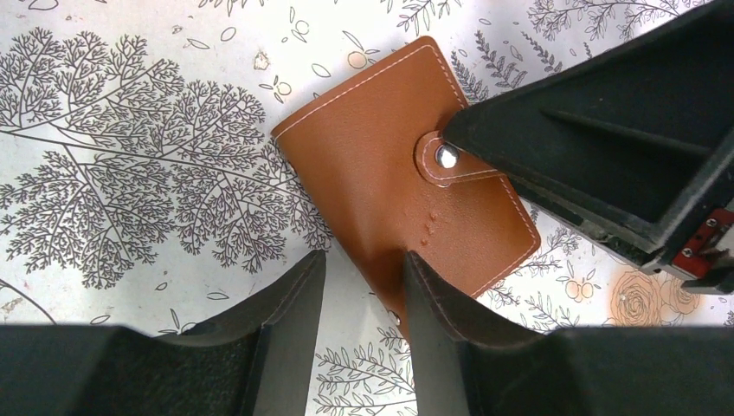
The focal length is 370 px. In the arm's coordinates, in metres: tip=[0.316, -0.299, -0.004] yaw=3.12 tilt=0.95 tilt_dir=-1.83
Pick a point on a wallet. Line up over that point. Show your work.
Wallet: at (406, 194)
Where the gripper would land: (363, 258)
Error right in the image ≈ 0.017 m
Error up in the image ≈ 0.026 m
Image right, in the arm's axes = (cos(yaw), sin(yaw)) = (cos(3.12), sin(3.12)) = (-1.000, 0.022)
Image up, in the arm's axes = (-sin(yaw), cos(yaw)) = (-0.022, -1.000)
Move = error right × image right + error up × image up = 0.017 × (-1.000, 0.022) + 0.026 × (-0.022, -1.000) = (-0.018, -0.026) m
Goal = tip + move = (0.316, -0.299) + (-0.018, -0.026) = (0.298, -0.325) m
Distance to move = √((-0.018)² + (-0.026)²) = 0.032 m
Lined up to begin with (within 0.02 m)? 0.032 ≥ 0.02, so no
